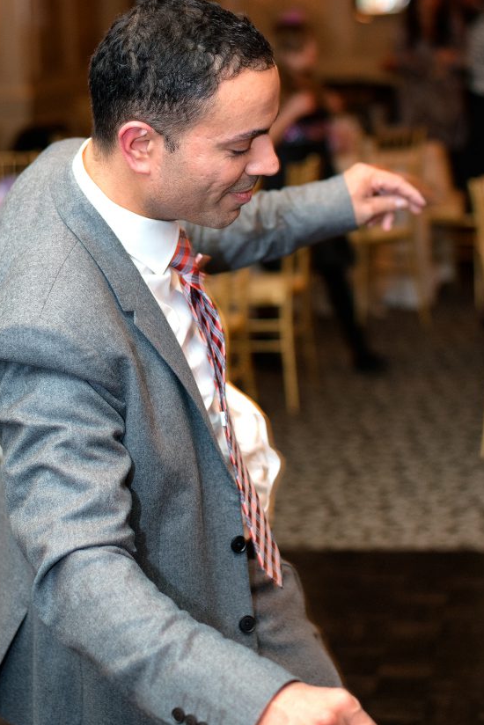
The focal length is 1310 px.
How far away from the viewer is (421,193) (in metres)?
2.10

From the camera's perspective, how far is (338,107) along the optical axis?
8.15 meters

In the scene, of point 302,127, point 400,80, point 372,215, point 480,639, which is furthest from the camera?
point 400,80

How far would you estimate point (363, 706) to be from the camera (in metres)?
2.96

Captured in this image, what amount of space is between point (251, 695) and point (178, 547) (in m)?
0.36

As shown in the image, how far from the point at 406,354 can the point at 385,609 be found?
3.01m

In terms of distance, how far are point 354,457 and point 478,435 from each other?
52cm

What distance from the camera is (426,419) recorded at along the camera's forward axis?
527 cm

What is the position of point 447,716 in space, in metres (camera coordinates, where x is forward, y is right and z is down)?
(2.91, 0.45, 0.78)

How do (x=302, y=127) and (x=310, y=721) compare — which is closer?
(x=310, y=721)

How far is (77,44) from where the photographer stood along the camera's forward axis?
11.7 m

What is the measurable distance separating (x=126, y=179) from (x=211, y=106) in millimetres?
161

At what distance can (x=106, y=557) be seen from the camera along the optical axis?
4.19 ft

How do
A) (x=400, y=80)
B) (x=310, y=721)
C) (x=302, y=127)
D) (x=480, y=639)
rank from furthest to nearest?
(x=400, y=80) → (x=302, y=127) → (x=480, y=639) → (x=310, y=721)

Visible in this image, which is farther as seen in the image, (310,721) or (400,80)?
(400,80)

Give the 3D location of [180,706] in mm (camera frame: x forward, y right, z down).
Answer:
(1205, -56, 315)

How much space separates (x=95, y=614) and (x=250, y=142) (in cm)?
53

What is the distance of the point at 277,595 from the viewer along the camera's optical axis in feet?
5.81

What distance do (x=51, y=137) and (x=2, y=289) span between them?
785cm

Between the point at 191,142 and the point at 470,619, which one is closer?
the point at 191,142

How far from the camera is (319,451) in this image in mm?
4940

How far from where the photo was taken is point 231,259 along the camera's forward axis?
6.67 feet

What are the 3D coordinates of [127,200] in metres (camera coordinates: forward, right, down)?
(1.50, -0.13, -0.19)
